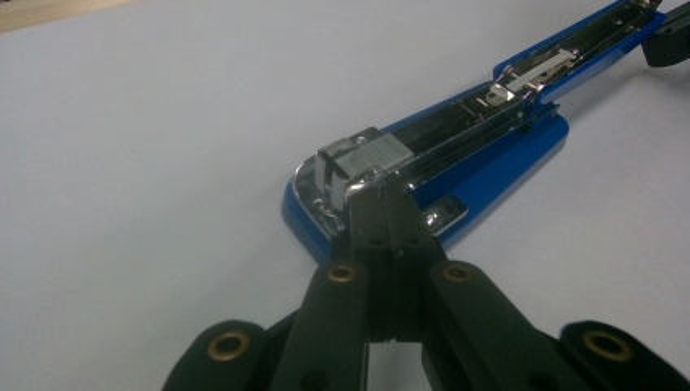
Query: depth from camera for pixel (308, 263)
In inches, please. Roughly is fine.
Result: 5 in.
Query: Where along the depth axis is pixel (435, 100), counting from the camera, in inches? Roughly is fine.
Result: 7 in.
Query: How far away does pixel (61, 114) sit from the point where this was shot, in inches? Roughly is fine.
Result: 7 in.
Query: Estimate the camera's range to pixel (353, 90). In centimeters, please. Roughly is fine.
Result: 19 cm.
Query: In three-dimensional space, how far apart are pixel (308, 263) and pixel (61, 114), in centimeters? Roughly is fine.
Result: 14 cm.
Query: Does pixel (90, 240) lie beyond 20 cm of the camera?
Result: No.
